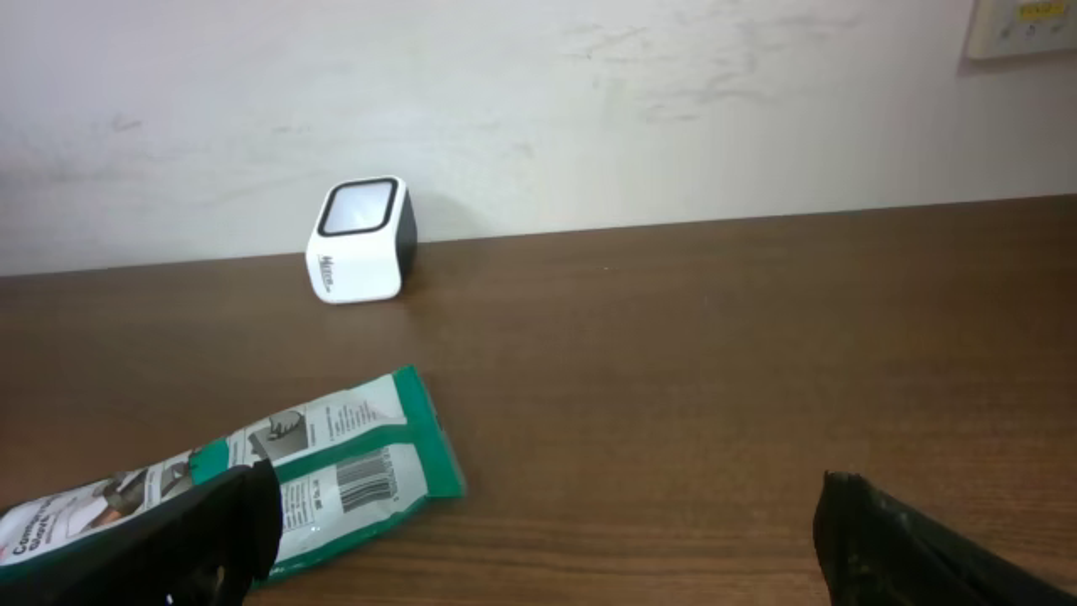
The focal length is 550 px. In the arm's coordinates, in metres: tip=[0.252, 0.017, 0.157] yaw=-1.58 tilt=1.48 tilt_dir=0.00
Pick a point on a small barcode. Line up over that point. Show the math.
Small barcode: pixel (362, 477)
Going straight down, the gripper lands: below the picture
Gap right in the picture ~ -0.120 m
Gap up in the picture ~ 0.157 m
Picture right, in the arm's axes = (cos(yaw), sin(yaw)) = (cos(-1.58), sin(-1.58)) = (-0.009, -1.000)
Picture up, in the arm's axes = (-sin(yaw), cos(yaw)) = (1.000, -0.009)
Move = gap right * picture right + gap up * picture up = -0.120 * (-0.009, -1.000) + 0.157 * (1.000, -0.009) = (0.158, 0.119) m
Target = tip + move = (0.252, 0.017) + (0.158, 0.119) = (0.410, 0.136) m
Length of the move = sqrt(0.158**2 + 0.119**2) = 0.198 m
Lined up before moving (within 0.02 m)? 0.198 >= 0.02, so no
